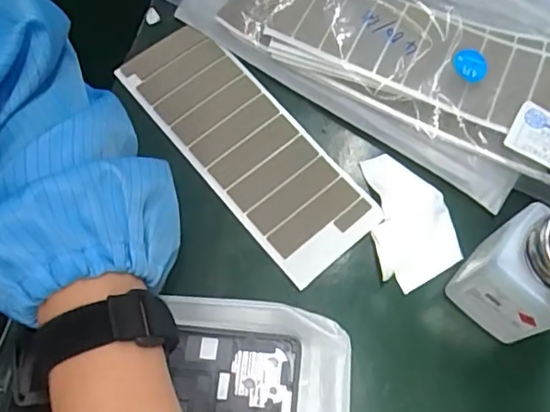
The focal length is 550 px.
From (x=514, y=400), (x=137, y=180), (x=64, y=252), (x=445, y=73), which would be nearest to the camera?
(x=64, y=252)

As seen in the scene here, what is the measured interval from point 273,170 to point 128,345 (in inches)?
7.11

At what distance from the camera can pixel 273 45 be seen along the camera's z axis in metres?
0.404

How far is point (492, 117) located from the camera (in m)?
0.376

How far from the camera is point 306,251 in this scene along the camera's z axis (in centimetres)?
36.8

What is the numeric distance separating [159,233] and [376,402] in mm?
169

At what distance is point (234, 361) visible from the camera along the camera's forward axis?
0.339m

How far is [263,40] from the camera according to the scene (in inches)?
15.89

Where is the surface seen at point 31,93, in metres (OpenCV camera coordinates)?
(-0.125, -0.058, 0.285)

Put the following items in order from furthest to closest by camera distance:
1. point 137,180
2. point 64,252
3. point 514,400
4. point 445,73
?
point 445,73, point 514,400, point 137,180, point 64,252

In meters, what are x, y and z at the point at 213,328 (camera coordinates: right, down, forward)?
(-0.038, 0.076, 0.347)

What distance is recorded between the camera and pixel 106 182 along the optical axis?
0.268 meters

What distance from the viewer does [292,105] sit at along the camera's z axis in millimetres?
407

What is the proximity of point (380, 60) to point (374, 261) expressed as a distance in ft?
0.470

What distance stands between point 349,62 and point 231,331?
8.01 inches

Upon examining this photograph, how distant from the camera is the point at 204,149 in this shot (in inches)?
15.48

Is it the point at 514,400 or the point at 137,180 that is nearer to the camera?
the point at 137,180

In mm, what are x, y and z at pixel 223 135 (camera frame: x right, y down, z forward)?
(-37, -51, 396)

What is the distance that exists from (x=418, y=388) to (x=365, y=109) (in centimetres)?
19.1

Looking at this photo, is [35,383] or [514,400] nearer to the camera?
[35,383]

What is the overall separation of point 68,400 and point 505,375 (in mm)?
255

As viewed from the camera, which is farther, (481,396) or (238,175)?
(238,175)

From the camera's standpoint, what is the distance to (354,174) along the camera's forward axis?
394 mm
